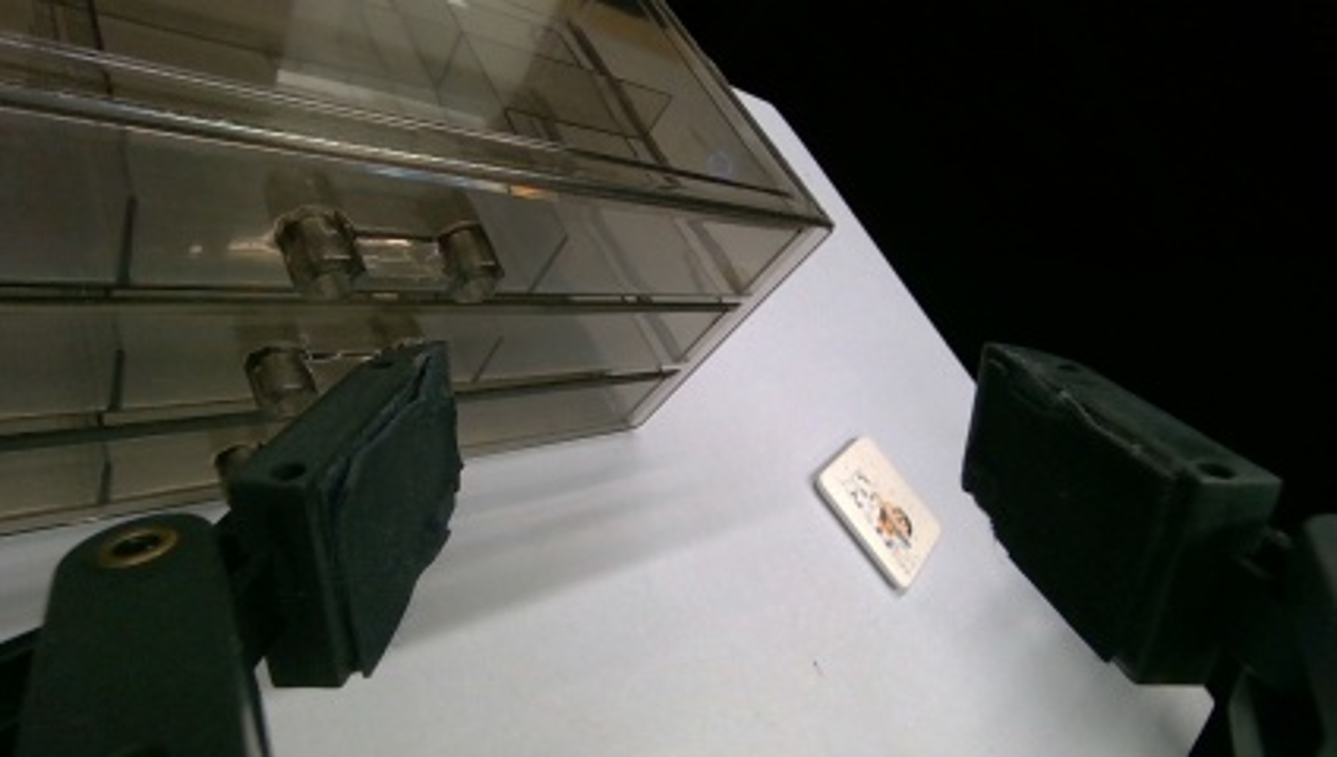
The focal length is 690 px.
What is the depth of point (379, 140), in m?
0.10
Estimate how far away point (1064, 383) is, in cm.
8.6
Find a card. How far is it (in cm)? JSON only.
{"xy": [893, 528], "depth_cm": 29.7}
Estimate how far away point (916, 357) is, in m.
0.43
